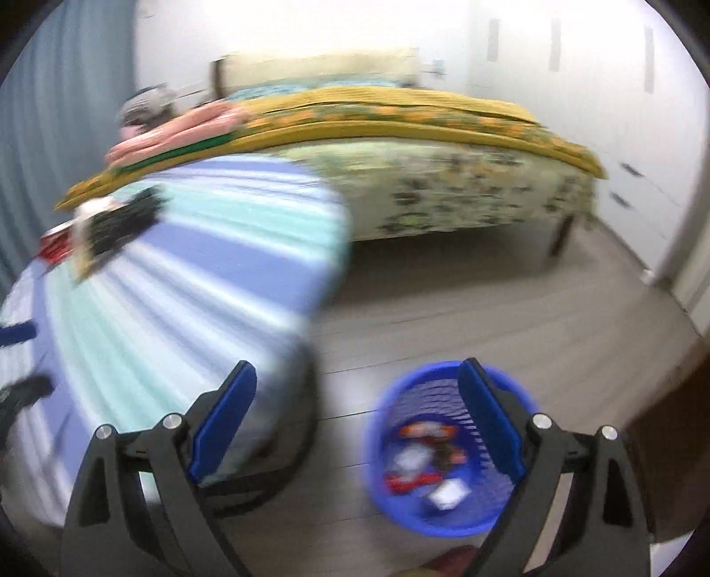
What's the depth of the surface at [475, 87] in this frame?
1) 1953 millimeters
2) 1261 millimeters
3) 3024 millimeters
1) 1953 millimeters
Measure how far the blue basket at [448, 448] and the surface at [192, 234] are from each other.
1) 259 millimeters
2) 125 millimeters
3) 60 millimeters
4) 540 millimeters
4) 540 millimeters
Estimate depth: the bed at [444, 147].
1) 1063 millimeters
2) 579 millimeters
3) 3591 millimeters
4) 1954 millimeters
2) 579 millimeters
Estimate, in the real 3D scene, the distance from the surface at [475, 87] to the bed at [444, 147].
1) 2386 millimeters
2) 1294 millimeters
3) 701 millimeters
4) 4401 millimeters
1) 2386 millimeters
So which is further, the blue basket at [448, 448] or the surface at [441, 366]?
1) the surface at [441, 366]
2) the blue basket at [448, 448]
2) the blue basket at [448, 448]
